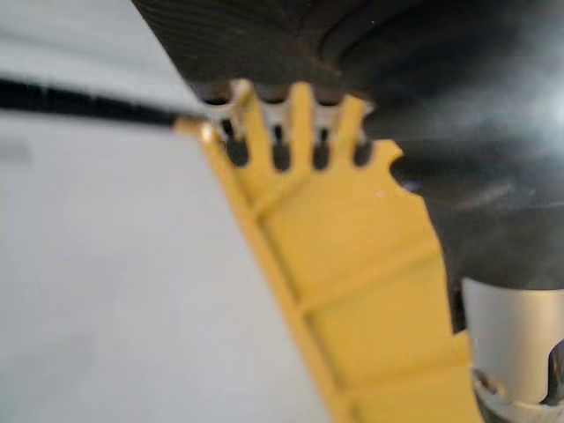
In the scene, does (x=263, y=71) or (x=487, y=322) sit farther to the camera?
(x=487, y=322)

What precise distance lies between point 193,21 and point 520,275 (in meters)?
0.14

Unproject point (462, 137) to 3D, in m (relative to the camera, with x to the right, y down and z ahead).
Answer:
(0.050, -0.024, 0.078)

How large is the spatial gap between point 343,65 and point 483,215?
78 millimetres

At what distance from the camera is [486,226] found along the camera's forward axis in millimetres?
105

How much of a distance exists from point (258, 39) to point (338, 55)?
0.077 ft

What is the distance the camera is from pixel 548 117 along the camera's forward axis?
70 mm

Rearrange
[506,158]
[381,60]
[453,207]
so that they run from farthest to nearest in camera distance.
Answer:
[453,207]
[506,158]
[381,60]

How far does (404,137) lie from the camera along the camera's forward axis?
8.8 centimetres

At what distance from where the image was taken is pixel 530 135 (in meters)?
0.07

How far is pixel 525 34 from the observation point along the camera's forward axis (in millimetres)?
62

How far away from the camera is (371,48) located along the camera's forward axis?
2.33 inches

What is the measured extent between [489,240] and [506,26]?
74 mm

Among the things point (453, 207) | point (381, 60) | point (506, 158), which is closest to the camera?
point (381, 60)

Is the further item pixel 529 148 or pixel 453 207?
pixel 453 207

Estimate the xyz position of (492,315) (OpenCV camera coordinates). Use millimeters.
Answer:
(96, 46, 128)

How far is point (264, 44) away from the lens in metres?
0.07

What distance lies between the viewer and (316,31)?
62 millimetres

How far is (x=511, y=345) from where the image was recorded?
0.13 metres

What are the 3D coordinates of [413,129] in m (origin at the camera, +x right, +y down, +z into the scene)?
(0.032, -0.023, 0.070)

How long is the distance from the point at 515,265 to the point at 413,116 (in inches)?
3.13

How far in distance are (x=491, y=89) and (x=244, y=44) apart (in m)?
0.06

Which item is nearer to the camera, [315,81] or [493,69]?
[493,69]
